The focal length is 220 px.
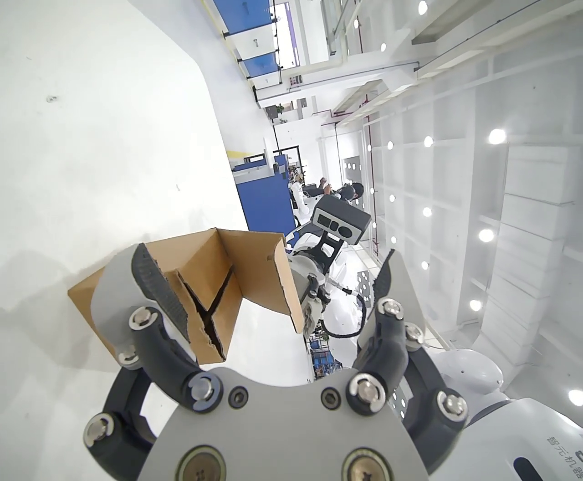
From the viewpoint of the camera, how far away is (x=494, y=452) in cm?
28.8

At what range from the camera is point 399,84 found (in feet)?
14.036

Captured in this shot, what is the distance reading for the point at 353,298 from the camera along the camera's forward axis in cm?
37.0

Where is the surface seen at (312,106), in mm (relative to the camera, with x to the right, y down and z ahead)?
(779, -3865, 5906)

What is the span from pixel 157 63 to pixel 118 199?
0.770ft

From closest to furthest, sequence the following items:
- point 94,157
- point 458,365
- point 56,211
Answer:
point 56,211 → point 94,157 → point 458,365

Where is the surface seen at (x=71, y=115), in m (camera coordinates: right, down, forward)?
(-0.161, -0.099, 0.151)

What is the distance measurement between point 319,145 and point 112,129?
6569mm

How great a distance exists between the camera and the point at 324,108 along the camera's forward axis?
593.8 centimetres

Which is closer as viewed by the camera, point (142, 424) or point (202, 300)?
point (142, 424)

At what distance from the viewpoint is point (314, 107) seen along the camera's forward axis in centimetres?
591.6

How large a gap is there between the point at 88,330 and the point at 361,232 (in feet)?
0.840

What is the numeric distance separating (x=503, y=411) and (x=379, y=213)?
22.412ft

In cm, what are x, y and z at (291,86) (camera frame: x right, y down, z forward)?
(17.9, -371.2, 493.0)

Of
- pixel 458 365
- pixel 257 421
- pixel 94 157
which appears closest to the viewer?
pixel 257 421

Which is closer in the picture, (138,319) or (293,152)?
(138,319)

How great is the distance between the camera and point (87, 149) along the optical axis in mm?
163

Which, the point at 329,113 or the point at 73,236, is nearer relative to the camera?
the point at 73,236

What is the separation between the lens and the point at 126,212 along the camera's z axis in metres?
0.196

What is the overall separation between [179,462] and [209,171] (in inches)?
17.00

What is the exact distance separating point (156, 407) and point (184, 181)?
0.892ft

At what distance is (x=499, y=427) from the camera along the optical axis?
1.029 ft

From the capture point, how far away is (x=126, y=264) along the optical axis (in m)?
0.081
